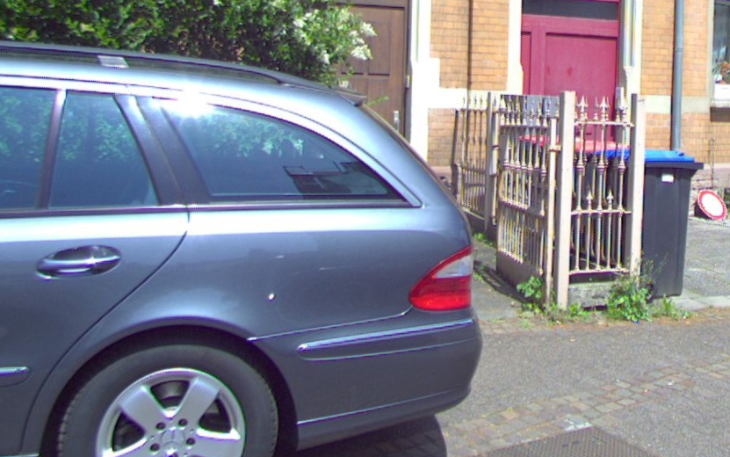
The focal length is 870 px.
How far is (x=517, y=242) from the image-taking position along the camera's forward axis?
21.5ft

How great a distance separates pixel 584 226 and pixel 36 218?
172 inches

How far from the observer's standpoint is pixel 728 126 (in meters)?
10.5

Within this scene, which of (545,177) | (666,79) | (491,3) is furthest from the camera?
(666,79)

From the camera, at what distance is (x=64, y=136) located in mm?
2897

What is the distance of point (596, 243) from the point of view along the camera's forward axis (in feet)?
21.3

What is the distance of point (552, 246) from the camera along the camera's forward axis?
7.12m

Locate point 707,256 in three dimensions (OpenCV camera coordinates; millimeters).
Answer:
(3160, 261, 7790)

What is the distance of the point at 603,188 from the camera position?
577 centimetres

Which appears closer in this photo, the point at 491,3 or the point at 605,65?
the point at 491,3

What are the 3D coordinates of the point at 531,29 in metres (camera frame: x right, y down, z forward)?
(1.86, -2.11, 9.39)

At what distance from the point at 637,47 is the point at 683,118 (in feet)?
3.75

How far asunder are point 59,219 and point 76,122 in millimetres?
293

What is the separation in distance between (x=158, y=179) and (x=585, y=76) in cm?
756

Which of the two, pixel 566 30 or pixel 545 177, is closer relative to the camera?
pixel 545 177

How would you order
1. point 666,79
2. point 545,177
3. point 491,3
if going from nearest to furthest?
point 545,177, point 491,3, point 666,79

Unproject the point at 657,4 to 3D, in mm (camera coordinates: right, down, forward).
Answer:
(3346, -2438, 9439)

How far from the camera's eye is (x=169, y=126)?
2.92 m

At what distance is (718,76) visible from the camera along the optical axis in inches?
415

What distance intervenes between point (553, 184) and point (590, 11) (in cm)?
413

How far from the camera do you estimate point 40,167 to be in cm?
291

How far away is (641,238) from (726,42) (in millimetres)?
6538
